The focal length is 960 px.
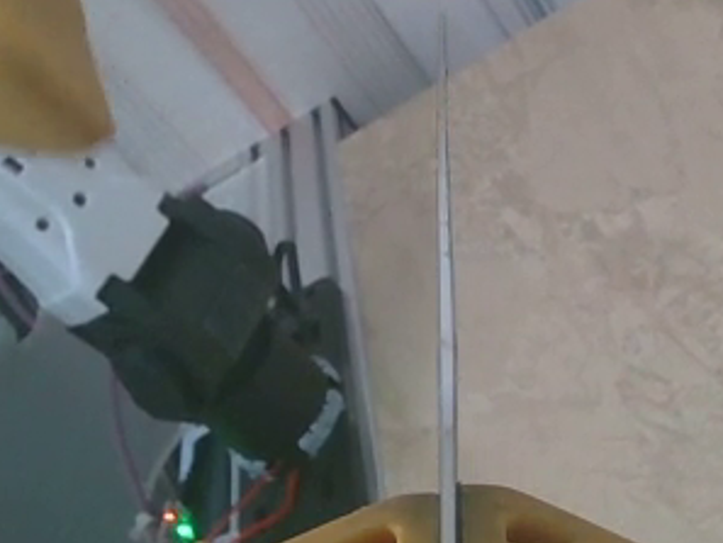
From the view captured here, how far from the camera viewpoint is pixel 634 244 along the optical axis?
1.578 ft

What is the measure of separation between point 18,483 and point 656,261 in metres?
0.45

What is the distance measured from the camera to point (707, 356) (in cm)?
41.3

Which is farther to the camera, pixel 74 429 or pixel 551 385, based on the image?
pixel 74 429

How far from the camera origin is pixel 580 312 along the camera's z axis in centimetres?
47.4

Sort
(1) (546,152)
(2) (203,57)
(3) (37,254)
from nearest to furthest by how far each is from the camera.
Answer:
(3) (37,254) → (1) (546,152) → (2) (203,57)

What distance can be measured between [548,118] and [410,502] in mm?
525

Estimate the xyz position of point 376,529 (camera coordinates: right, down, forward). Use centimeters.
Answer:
(0.1, 2.2, 8.5)

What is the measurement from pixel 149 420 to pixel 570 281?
0.29m

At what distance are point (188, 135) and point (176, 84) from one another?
0.157 ft

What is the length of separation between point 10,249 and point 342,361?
199mm

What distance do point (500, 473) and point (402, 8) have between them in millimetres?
410

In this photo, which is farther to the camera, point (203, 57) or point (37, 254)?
point (203, 57)

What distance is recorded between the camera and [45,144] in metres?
0.08

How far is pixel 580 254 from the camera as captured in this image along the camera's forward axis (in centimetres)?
49.8

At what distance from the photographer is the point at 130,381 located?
0.45 meters

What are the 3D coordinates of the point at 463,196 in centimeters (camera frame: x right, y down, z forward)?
(6.4, -4.7, 58.9)

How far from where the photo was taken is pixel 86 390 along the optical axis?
695 mm

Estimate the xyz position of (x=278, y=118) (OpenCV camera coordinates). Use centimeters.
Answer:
(-6.6, -12.5, 78.1)

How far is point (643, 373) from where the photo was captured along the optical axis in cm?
42.8

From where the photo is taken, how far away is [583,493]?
0.41 metres

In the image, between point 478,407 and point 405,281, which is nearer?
point 478,407

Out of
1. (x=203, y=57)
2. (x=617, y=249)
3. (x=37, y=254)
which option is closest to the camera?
(x=37, y=254)
